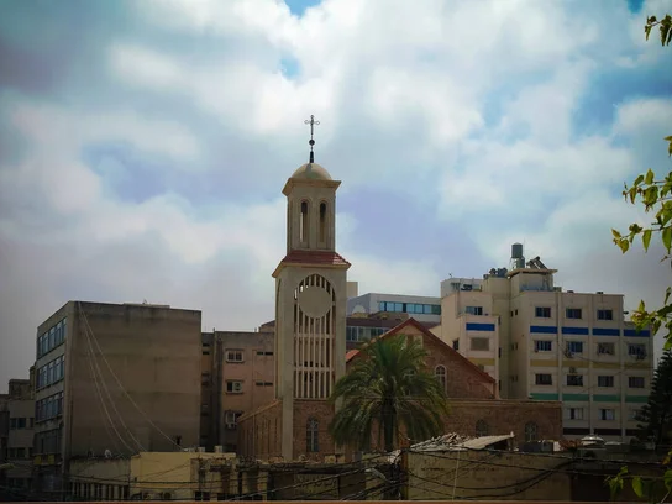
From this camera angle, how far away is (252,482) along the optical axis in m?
45.1

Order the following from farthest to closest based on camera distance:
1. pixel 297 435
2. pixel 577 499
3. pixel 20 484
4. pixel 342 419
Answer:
pixel 20 484 → pixel 297 435 → pixel 342 419 → pixel 577 499

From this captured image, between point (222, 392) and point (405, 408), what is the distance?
1202 inches

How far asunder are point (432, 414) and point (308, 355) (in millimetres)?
13431

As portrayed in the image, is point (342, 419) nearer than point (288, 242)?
Yes

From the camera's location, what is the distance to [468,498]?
107 feet

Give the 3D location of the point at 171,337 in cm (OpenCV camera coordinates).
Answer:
(-1055, 549, 6841)

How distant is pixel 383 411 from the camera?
5034 cm

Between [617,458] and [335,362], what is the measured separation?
1160 inches

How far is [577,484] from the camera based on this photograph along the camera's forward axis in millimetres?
32225

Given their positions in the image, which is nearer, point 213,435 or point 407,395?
point 407,395

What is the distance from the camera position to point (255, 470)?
43659 mm

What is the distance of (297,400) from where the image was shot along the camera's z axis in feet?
198

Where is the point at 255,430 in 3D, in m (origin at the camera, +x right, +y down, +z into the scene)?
(-5.21, 11.49, 68.89)

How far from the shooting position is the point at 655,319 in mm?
10858

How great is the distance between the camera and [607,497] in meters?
32.0

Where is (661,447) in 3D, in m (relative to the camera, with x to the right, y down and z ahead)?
(10.93, 6.58, 36.07)

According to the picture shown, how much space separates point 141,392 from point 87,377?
11.6 ft

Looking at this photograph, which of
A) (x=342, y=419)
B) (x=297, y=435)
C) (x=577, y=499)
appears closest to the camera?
(x=577, y=499)

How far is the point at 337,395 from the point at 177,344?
19.5 metres

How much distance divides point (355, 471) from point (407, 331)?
96.7 ft

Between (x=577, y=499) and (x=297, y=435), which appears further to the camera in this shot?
(x=297, y=435)

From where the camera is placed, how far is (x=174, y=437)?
66.6 metres
